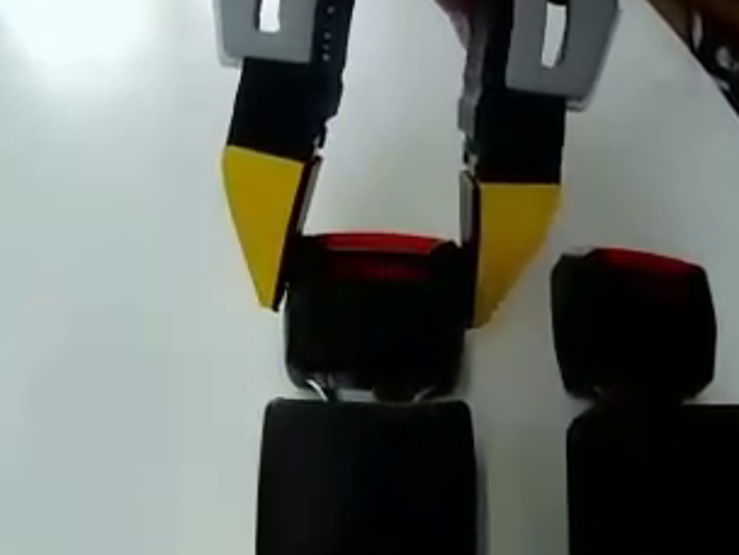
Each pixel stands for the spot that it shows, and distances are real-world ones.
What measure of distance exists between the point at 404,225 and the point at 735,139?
216 millimetres

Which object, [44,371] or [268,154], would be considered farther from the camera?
[44,371]

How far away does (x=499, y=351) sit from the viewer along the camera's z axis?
0.514 feet

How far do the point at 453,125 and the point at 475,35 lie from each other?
9.5cm

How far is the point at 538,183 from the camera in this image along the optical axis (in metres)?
0.127

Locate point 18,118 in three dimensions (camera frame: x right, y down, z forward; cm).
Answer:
(-20.6, -10.2, 24.5)

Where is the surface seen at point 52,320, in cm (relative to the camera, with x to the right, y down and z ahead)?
(-11.5, 1.3, 16.2)

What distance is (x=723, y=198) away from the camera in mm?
207

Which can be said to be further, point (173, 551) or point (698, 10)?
point (698, 10)

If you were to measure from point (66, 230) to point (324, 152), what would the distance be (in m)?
0.113

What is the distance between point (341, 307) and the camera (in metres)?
0.136

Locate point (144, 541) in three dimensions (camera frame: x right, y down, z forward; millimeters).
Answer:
(-62, 71, 119)

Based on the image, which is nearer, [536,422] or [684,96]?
[536,422]

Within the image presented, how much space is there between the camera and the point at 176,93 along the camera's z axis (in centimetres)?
24.3

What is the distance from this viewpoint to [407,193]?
0.645 feet

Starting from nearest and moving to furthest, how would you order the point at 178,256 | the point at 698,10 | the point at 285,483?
the point at 285,483, the point at 178,256, the point at 698,10

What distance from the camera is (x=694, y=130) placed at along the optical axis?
0.238m

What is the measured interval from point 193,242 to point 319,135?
0.079m

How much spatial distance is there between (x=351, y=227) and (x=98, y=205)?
0.108m

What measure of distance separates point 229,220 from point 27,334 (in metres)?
0.088

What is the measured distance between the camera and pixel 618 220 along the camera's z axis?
193 millimetres

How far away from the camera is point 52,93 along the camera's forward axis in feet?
0.843

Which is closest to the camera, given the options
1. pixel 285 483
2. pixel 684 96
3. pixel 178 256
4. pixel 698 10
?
pixel 285 483
